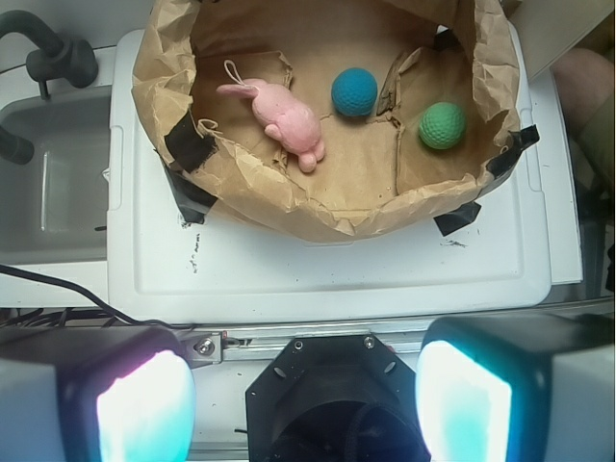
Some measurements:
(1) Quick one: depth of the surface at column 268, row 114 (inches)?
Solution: The camera is 10.3in from the surface at column 268, row 114.
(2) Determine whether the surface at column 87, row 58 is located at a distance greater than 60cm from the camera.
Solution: No.
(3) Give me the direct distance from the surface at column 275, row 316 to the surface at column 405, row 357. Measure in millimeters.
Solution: It comes to 120mm.
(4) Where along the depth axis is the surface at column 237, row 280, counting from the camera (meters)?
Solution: The depth is 0.291m.
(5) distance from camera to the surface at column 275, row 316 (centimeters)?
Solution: Somewhere near 28.7cm.
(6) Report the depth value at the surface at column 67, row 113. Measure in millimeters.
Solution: That's 330mm.
